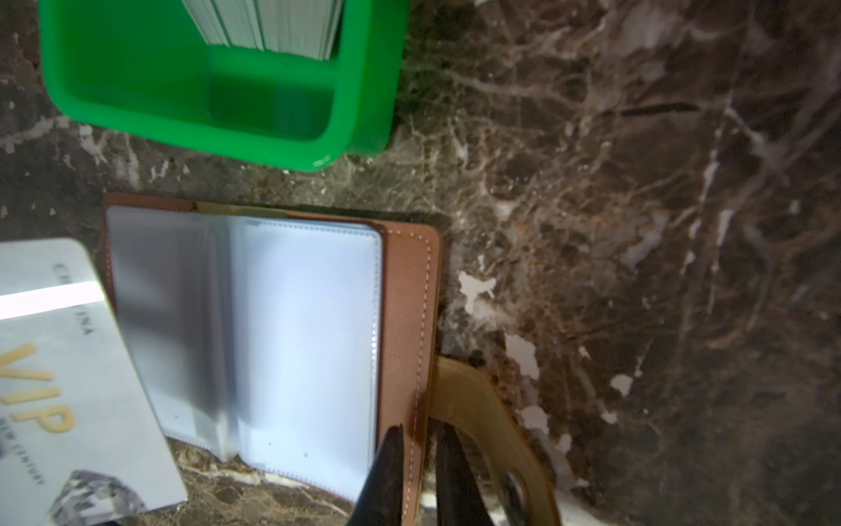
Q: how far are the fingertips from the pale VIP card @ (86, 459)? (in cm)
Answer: 10.0
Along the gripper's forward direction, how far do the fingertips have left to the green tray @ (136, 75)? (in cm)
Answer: 4.8
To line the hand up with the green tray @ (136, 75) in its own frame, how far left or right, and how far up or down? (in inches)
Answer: left by 3.4 and up by 3.9
